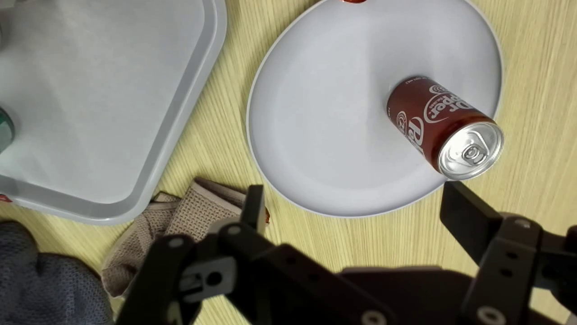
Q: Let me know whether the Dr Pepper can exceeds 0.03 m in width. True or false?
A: true
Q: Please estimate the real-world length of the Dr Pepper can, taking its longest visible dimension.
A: 0.112 m
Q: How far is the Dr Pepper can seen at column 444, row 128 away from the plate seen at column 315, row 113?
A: 0.129 m
